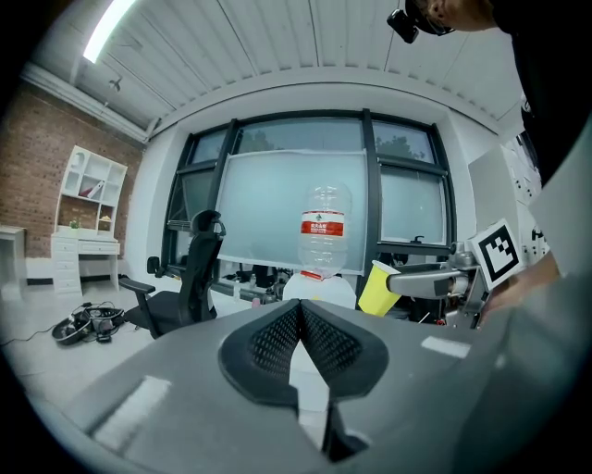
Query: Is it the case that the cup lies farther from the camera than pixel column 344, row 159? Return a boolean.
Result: false
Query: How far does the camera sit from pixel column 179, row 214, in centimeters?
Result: Relative to the camera, pixel column 179, row 214 sits at a depth of 156.0 cm.
